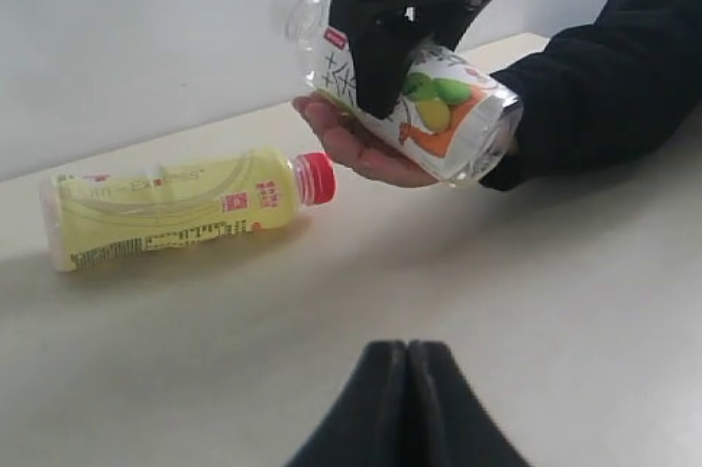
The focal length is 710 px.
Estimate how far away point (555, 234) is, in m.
0.562
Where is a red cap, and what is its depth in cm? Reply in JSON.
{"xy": [316, 177], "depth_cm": 53.8}
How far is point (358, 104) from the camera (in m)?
0.423
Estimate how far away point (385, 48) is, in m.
0.392
